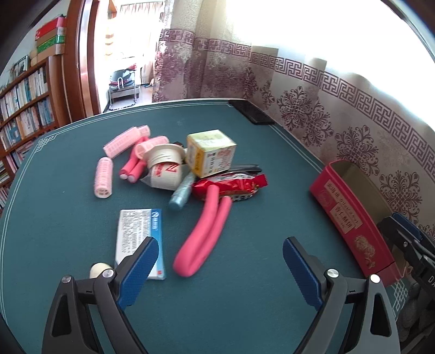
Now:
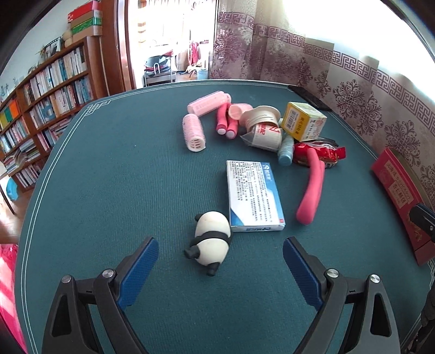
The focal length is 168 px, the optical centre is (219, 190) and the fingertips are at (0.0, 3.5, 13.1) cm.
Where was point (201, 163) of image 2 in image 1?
[106, 210]
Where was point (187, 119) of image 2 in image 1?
[99, 165]
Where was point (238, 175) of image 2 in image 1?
[126, 226]
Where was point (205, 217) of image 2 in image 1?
[92, 269]
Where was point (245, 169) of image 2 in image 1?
[134, 219]
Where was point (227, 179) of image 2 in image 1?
[118, 230]
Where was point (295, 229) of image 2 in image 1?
[180, 279]
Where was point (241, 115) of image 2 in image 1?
[143, 155]
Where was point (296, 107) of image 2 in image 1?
[193, 141]
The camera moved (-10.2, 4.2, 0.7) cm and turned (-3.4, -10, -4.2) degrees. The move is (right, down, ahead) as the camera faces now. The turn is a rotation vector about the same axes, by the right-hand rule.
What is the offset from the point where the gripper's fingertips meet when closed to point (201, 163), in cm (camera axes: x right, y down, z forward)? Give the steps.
Same point in image 1: (106, 210)
Lens distortion: too large to triangulate
Depth ≈ 21.9 cm
Right of the camera = (x − centre x) × depth / focal length = (201 − 219) × 21.9 / 168 = -2.3 cm
Down from the camera = (y − centre y) × depth / focal length = (163 − 190) × 21.9 / 168 = -3.5 cm
From the fingertips = (right, down, depth) − fingertips = (-2.3, -3.5, 21.9) − (0.0, 3.5, 13.1) = (-2.3, -7.0, 8.8) cm
Is that point where the fingertips would close? no
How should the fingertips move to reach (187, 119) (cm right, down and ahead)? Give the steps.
Same point in image 1: (99, 165)
Lens distortion: too large to triangulate
Depth ≈ 24.2 cm
Right of the camera ≈ -5.1 cm
Down from the camera ≈ -10.9 cm
From the fingertips = (right, down, depth) − fingertips = (-5.1, -10.9, 24.2) − (0.0, 3.5, 13.1) = (-5.1, -14.4, 11.1) cm
Is that point where the fingertips would close? no
